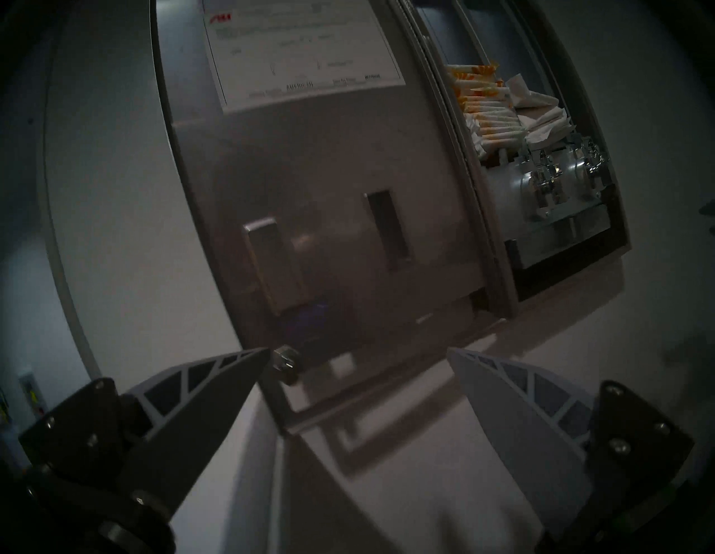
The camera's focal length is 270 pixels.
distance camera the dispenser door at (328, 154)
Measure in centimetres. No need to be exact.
27 cm.
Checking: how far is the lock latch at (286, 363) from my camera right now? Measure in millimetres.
257 mm.
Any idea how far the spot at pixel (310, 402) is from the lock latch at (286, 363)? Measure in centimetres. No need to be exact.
5 cm.
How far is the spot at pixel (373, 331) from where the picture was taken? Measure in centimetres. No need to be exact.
29 cm.
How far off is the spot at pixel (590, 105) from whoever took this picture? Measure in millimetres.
353 mm.
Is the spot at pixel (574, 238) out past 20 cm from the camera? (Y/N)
Y.
